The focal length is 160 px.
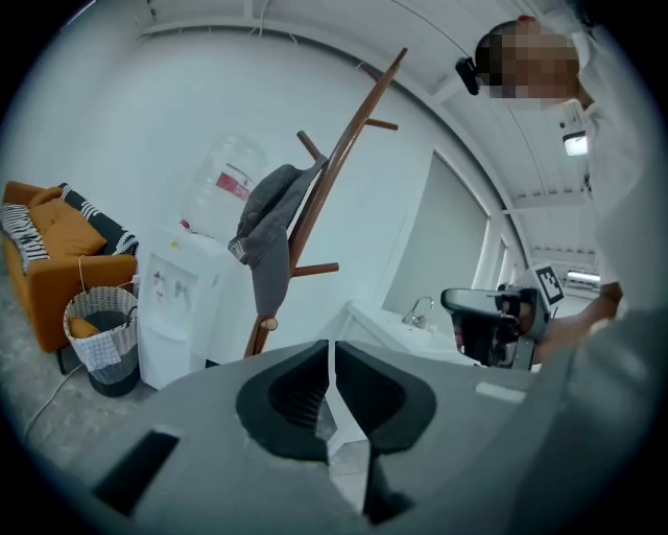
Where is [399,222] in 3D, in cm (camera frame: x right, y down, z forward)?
(46.7, -30.9, 106.5)

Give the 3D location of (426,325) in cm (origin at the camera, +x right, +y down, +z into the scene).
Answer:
(73.9, 48.6, 111.5)

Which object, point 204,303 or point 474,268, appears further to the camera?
point 474,268

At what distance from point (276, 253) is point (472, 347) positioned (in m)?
0.316

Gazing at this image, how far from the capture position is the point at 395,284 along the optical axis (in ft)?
4.031

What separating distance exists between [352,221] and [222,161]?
2.424 feet

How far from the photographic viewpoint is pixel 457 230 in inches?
58.98

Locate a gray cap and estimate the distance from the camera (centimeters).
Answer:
[263,235], 21.1 centimeters

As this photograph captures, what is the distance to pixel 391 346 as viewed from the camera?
1.898ft

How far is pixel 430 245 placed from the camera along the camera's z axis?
4.400ft

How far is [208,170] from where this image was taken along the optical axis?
1.529ft

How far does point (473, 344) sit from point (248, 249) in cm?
35.4

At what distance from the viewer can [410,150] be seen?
1.057 m

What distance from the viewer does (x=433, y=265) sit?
1382 mm

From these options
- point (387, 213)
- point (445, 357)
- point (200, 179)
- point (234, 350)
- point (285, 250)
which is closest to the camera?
point (285, 250)

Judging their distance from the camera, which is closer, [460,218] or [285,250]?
[285,250]

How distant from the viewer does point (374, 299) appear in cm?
106.0

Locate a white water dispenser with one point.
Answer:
(176, 304)

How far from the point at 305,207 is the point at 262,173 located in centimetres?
59.7
